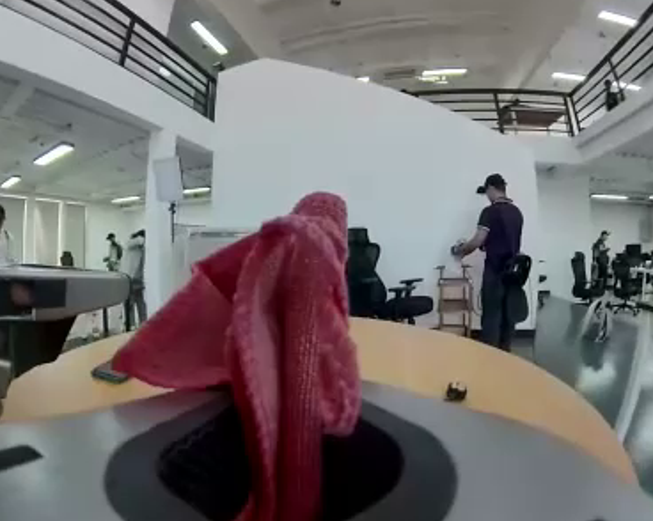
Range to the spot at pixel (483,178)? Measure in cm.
275 centimetres
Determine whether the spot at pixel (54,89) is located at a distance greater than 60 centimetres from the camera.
yes
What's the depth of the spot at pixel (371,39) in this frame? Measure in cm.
560 centimetres
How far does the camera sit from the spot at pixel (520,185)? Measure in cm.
269 centimetres
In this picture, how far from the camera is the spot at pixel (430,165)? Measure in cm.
283 centimetres
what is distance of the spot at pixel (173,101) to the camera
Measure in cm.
254 centimetres
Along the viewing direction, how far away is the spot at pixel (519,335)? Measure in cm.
281 centimetres
